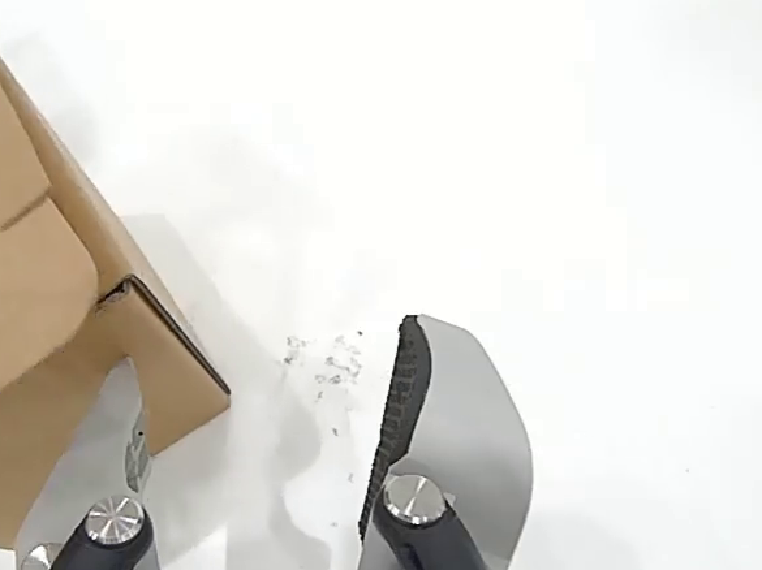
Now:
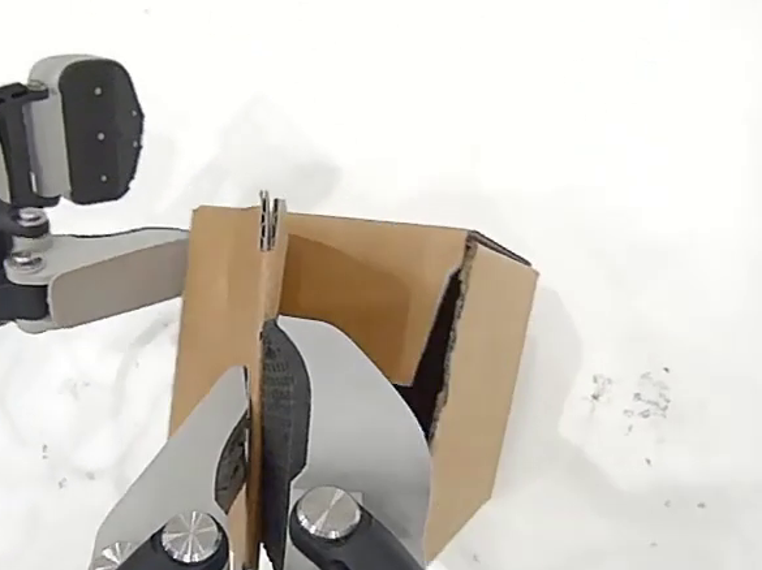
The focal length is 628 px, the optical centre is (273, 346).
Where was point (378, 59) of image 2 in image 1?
[110, 0]
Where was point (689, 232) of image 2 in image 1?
[395, 195]
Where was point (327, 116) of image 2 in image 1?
[47, 52]
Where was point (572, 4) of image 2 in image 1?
out of view
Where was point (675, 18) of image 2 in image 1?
out of view
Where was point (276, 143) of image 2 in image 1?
out of view
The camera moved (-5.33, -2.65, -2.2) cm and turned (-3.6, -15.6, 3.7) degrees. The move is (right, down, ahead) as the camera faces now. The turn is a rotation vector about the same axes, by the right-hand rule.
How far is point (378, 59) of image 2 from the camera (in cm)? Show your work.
Same point in image 1: (110, 0)
Lens distortion: small
Without the rotation = (110, 0) rotated by (3.6, 15.6, -3.7) degrees = (259, -33)
Disparity in x = 259 - 378 = -119 px
Pixels from centre = 259 - 273 = -14 px
Depth = (focal length * move right - pixels from centre * move ahead) / disparity = (628 * (-5.33) - (-14) * (-2.2)) / (-119) = (-3347.24 - 30.8) / (-119) = -3378.04 / (-119) = 28.4 cm
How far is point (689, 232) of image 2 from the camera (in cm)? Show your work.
Same point in image 1: (395, 195)
Lens distortion: too large to triangulate
Depth by eye ≈ 20.2 cm
